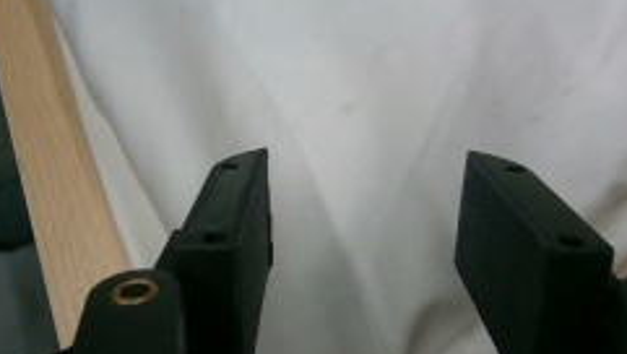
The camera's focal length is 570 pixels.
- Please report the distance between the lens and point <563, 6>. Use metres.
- Depth: 0.15 metres.
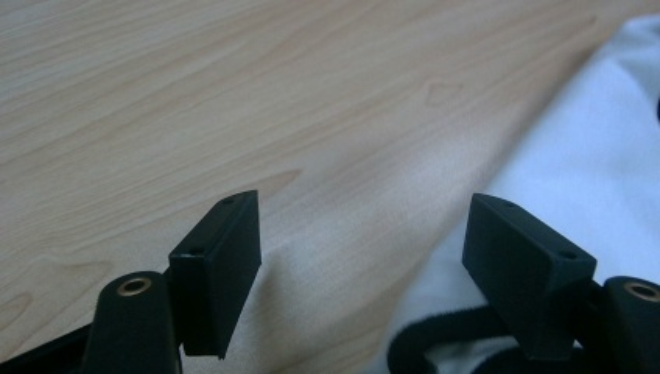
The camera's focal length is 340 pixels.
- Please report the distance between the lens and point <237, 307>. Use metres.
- Depth: 0.08 metres.
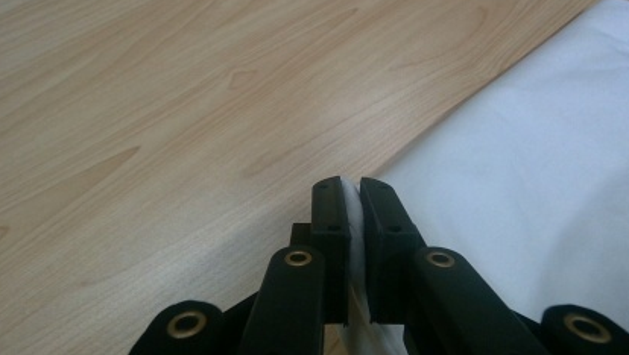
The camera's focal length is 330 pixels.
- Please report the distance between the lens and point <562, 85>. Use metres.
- Depth: 0.18 metres.
